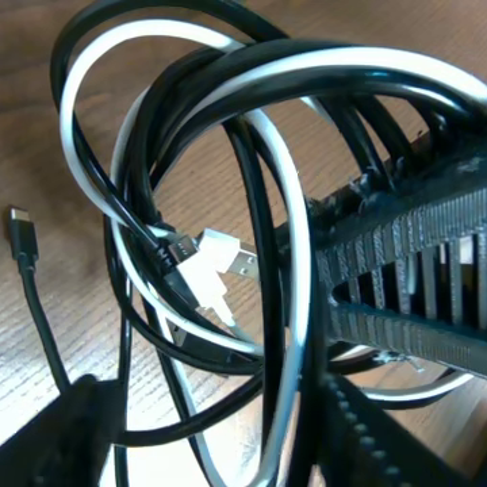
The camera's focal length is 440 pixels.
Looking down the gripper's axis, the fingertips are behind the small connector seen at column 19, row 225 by 10.4 centimeters.
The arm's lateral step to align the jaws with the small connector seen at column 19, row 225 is 8.4 centimeters left.
